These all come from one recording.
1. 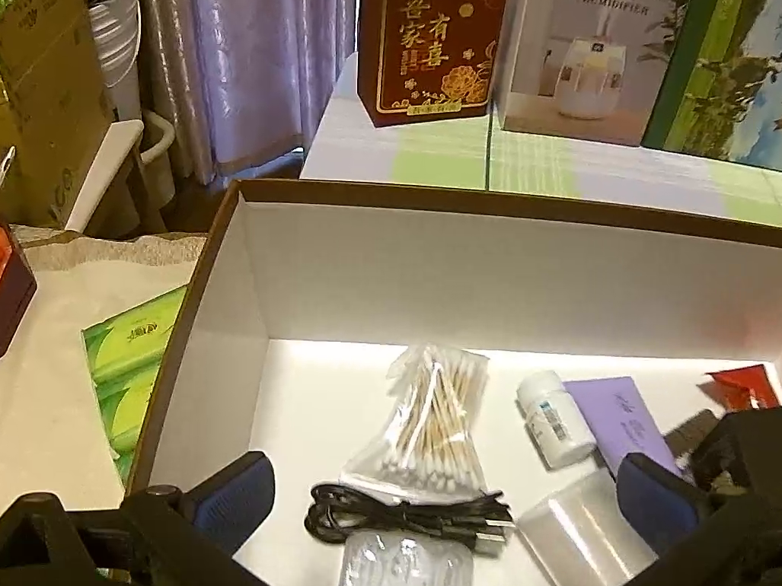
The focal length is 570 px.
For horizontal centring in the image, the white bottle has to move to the left.
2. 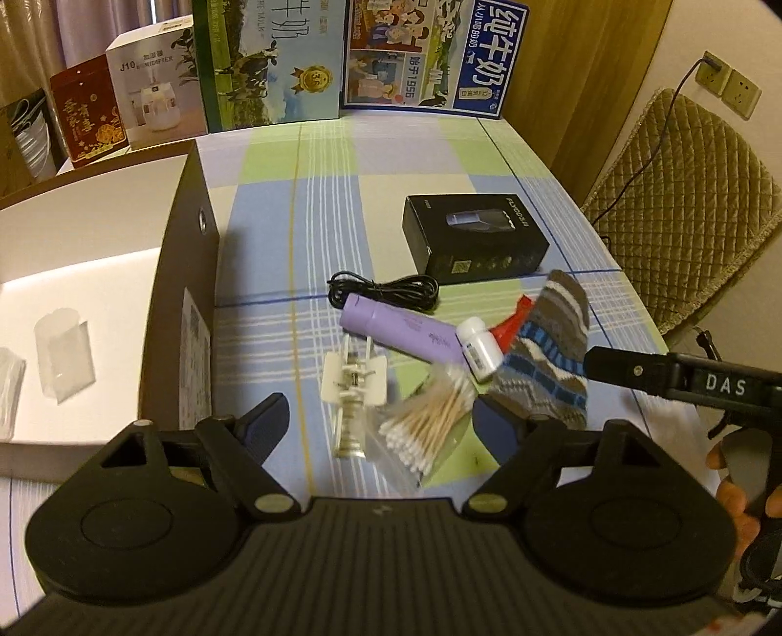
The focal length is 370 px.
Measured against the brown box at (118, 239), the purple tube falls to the right in the image.
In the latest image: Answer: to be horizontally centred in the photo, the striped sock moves left.
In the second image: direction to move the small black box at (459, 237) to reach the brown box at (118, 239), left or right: left
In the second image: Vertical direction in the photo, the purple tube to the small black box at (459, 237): up.
